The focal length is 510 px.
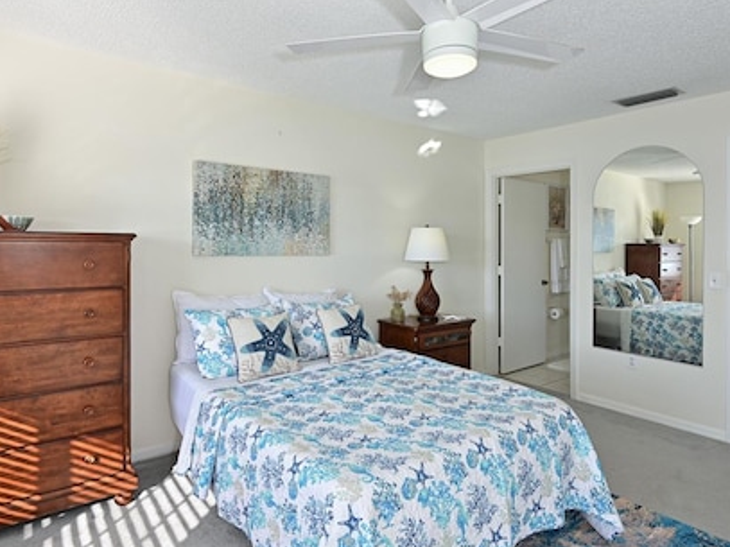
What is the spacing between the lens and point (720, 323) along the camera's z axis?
3719 millimetres

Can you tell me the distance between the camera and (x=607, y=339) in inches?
174

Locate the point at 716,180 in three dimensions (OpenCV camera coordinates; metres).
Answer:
(2.59, -0.70, 3.64)

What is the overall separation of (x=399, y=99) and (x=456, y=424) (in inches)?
101

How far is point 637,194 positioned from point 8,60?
15.0ft

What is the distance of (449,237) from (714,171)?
2.26 meters

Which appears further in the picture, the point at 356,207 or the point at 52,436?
the point at 356,207

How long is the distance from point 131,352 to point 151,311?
27 centimetres

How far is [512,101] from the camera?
12.5 feet

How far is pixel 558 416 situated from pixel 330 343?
1415 mm

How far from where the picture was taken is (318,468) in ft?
6.04

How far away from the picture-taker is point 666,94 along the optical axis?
3572 millimetres

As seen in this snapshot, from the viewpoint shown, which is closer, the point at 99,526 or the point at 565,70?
the point at 99,526

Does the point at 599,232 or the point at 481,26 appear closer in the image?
the point at 481,26

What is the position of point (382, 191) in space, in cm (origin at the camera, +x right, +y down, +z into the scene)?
(17, -75, 446)

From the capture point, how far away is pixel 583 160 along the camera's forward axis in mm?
4428

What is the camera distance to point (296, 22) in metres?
2.47

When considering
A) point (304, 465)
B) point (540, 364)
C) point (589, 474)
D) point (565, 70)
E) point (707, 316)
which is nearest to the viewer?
point (304, 465)

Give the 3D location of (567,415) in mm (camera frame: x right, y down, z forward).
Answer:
(957, 655, 2433)

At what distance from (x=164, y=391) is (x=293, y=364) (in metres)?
0.98

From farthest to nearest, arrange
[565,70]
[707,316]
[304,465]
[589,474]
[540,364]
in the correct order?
[540,364] > [707,316] > [565,70] > [589,474] > [304,465]

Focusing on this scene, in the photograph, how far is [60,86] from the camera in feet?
9.47

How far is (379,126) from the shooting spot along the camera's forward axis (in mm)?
4385
